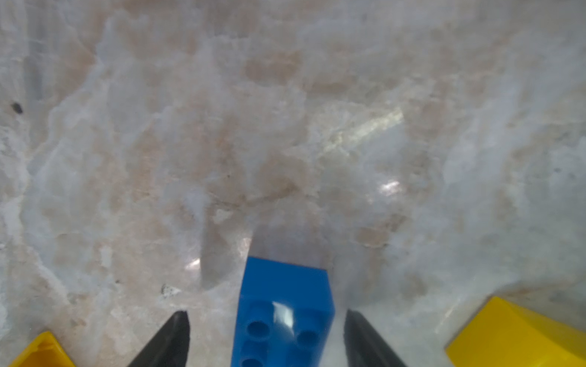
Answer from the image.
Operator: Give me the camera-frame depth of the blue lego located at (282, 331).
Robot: 0.083 m
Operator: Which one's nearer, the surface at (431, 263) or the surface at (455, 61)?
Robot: the surface at (455, 61)
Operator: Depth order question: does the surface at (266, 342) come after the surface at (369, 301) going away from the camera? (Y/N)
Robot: N
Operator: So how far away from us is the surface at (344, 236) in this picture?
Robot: 0.095 m
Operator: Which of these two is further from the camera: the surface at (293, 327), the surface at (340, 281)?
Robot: the surface at (340, 281)
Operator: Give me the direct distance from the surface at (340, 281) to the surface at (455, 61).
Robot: 0.079 m
